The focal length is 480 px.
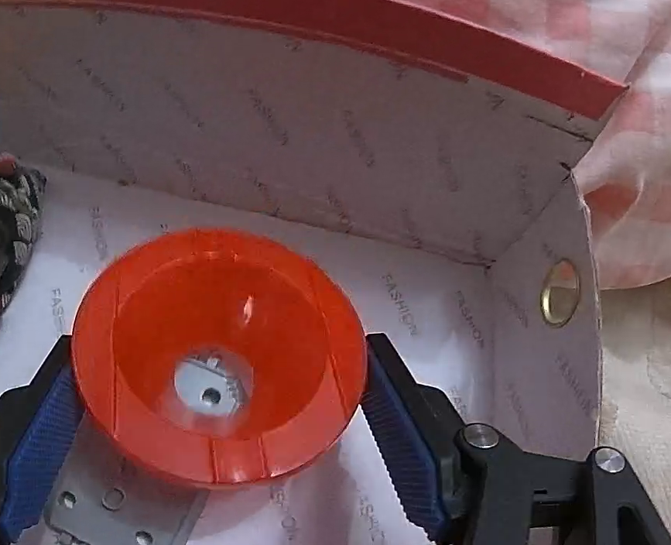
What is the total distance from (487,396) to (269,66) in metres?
0.122

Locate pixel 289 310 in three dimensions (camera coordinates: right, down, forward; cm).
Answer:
(-1.2, 1.0, 12.1)

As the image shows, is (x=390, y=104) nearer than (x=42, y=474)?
No

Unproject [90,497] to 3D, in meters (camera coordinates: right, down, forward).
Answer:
(-0.062, 0.063, 0.106)

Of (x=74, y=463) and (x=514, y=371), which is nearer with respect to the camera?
(x=74, y=463)

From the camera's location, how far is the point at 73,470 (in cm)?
10.8

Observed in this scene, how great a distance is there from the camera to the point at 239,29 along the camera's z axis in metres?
0.103

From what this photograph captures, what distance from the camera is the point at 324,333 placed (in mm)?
114

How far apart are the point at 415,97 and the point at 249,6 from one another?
47 mm

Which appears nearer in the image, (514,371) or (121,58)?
(121,58)

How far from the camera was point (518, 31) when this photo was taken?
0.440 feet

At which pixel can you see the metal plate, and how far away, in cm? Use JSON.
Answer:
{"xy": [125, 523], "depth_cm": 10.6}

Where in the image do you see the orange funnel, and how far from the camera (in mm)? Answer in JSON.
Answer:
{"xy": [218, 357], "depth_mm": 135}

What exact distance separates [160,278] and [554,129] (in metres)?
0.110

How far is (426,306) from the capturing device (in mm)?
164

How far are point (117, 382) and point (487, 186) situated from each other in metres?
0.114

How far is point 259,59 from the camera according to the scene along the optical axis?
11.1 centimetres

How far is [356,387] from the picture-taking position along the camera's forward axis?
0.108 m

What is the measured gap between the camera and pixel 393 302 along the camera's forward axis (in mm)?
162
